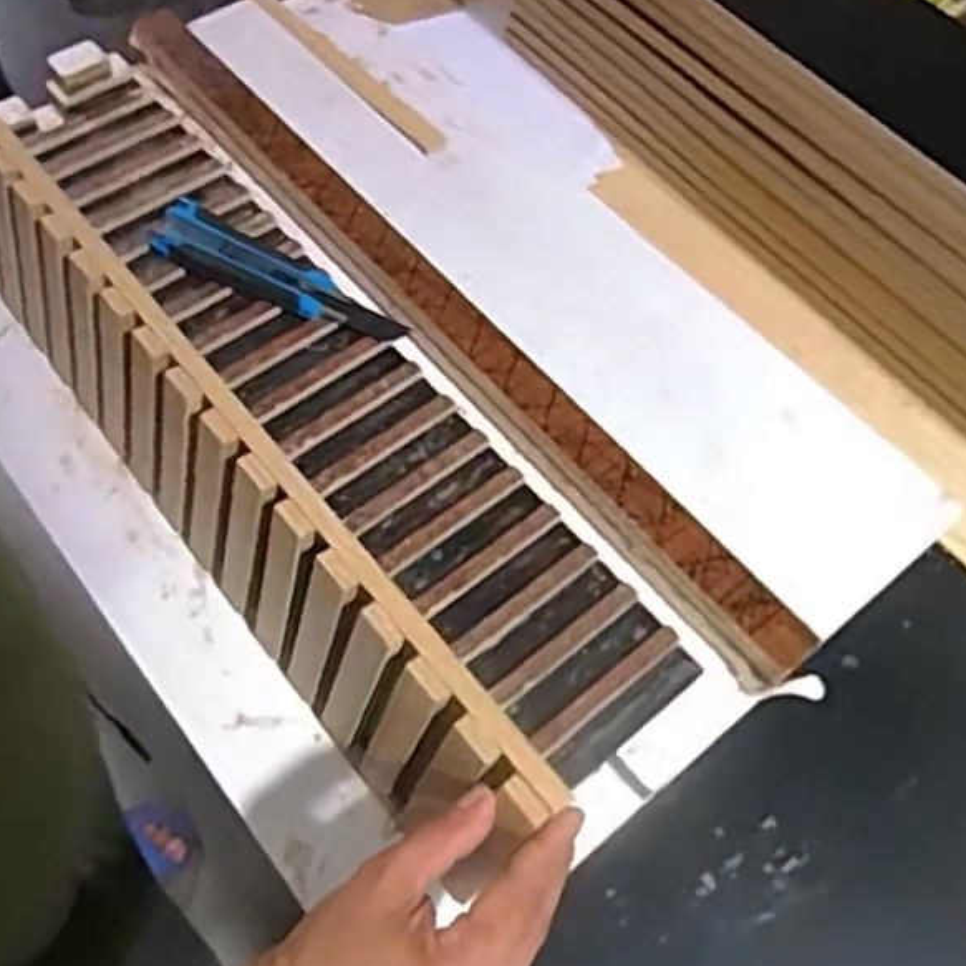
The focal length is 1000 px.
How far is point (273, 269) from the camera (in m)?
0.615
